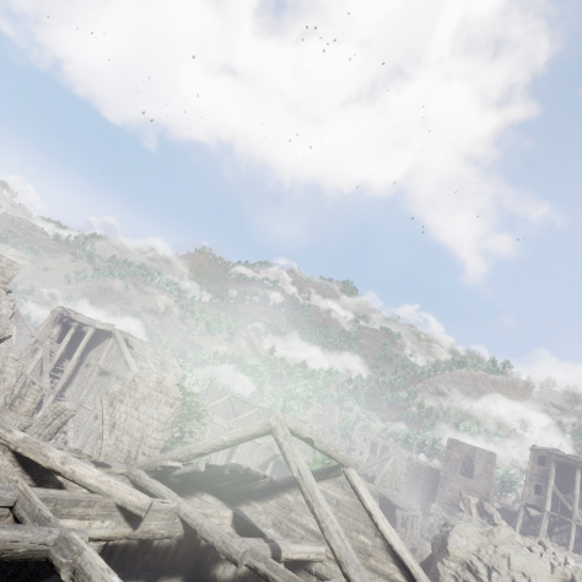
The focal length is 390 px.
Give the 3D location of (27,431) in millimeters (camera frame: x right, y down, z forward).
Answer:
(-10678, 5647, 15867)

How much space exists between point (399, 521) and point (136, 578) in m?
26.4

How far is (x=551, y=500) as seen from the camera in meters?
41.2

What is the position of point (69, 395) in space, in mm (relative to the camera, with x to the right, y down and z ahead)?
(-17772, 8323, 31296)

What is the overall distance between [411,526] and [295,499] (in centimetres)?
3252

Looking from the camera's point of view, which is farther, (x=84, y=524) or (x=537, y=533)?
(x=537, y=533)

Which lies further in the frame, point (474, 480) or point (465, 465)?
point (465, 465)

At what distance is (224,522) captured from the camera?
12357mm

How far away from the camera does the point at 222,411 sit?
63.2m

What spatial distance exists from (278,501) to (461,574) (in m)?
11.4

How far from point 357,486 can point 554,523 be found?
3971 centimetres

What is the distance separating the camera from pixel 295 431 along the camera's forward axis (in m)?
11.8

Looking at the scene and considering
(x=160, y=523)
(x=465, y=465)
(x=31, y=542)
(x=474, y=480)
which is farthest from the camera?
(x=465, y=465)

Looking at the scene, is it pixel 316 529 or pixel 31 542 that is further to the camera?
pixel 316 529

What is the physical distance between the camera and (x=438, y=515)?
4379 cm

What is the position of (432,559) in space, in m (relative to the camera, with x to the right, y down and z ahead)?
(7.42, 14.12, 22.25)

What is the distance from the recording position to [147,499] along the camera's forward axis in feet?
30.8

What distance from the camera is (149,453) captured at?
14516 millimetres

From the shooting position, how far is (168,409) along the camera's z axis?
14935mm

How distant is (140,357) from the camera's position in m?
32.4

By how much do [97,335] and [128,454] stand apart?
21726mm

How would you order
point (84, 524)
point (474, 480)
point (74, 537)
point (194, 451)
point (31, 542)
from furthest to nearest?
point (474, 480) > point (194, 451) > point (84, 524) > point (74, 537) > point (31, 542)

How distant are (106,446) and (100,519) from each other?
6.46 meters
